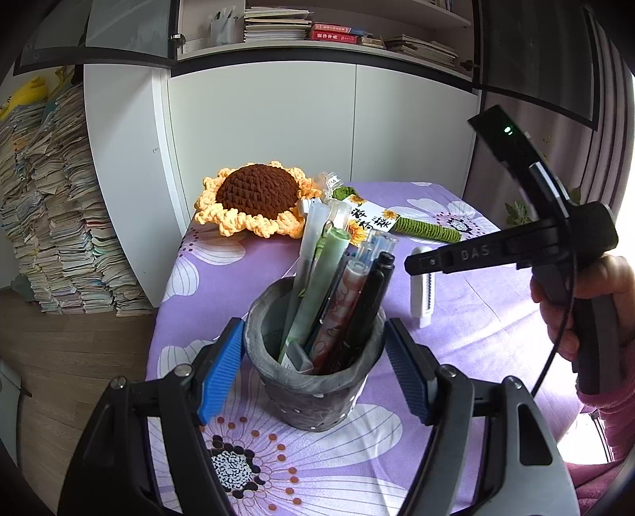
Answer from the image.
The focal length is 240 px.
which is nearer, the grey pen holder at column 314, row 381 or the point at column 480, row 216 The grey pen holder at column 314, row 381
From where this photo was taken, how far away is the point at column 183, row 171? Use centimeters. About 59 cm
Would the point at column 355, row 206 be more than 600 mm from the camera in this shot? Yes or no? No
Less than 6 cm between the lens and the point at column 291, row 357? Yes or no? No
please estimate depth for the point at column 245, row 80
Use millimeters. About 484 mm
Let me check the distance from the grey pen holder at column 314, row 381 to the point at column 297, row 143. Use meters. About 0.66 m
